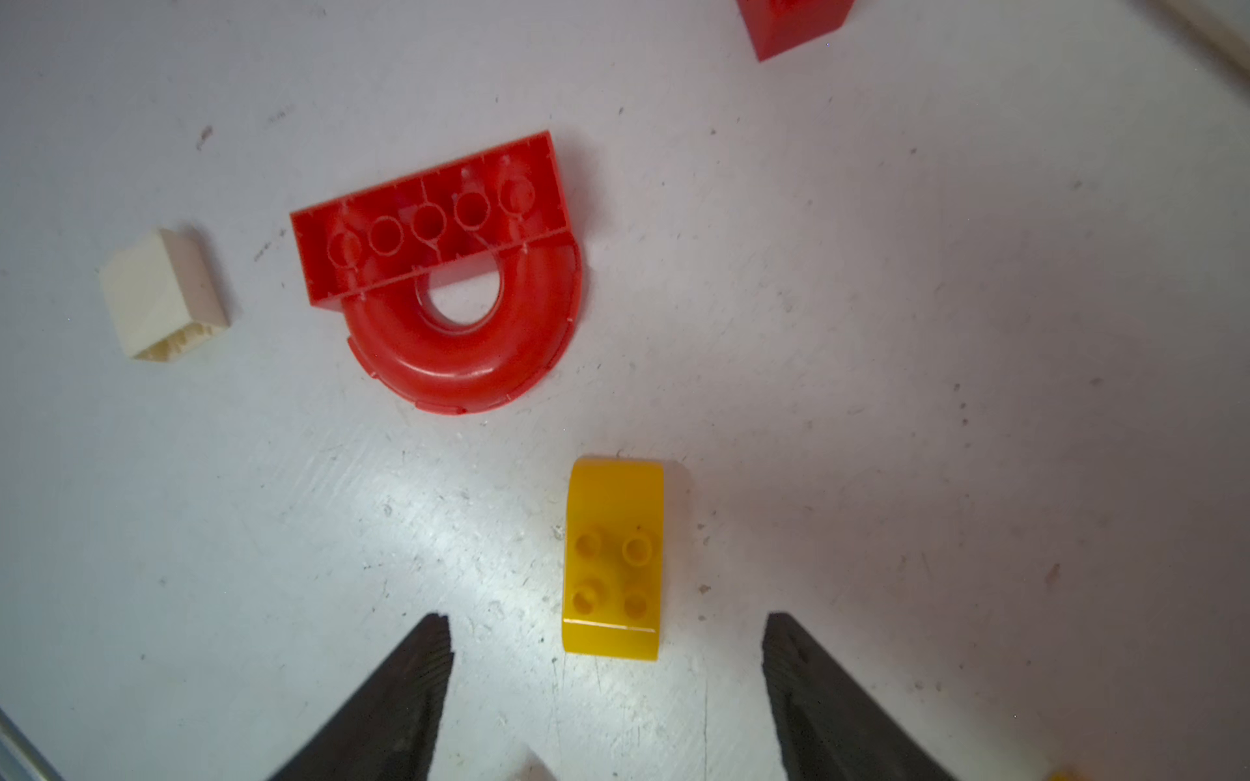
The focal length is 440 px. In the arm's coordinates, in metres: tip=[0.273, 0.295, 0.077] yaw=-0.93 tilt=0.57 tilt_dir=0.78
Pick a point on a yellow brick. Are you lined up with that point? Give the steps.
Yellow brick: pixel (612, 561)
Spot straight below the gripper: (618, 572)
Gap right in the image ≈ -0.002 m
Gap up in the image ≈ 0.003 m
Image right, in the arm's axes = (cos(yaw), sin(yaw)) = (cos(-0.93), sin(-0.93)) = (0.598, -0.802)
Image up, in the arm's axes = (-sin(yaw), cos(yaw)) = (0.802, 0.598)
Move = gap right × image right + gap up × image up = -0.002 × (0.598, -0.802) + 0.003 × (0.802, 0.598) = (0.001, 0.003) m
Goal = tip + move = (0.273, 0.295) + (0.001, 0.003) = (0.274, 0.298) m
Length of the move = √(0.001² + 0.003²) = 0.003 m
Lined up (within 0.02 m)? 0.003 < 0.02, so yes
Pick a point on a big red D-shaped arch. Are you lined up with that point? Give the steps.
Big red D-shaped arch: pixel (440, 271)
Spot straight below the gripper: (618, 572)
Gap right in the image ≈ -0.064 m
Gap up in the image ≈ 0.095 m
Image right, in the arm's axes = (cos(yaw), sin(yaw)) = (cos(-0.93), sin(-0.93)) = (0.598, -0.802)
Image up, in the arm's axes = (-sin(yaw), cos(yaw)) = (0.802, 0.598)
Move = gap right × image right + gap up × image up = -0.064 × (0.598, -0.802) + 0.095 × (0.802, 0.598) = (0.038, 0.108) m
Goal = tip + move = (0.273, 0.295) + (0.038, 0.108) = (0.311, 0.403) m
Length of the move = √(0.038² + 0.108²) = 0.114 m
Lined up (within 0.02 m)? 0.114 ≥ 0.02, so no
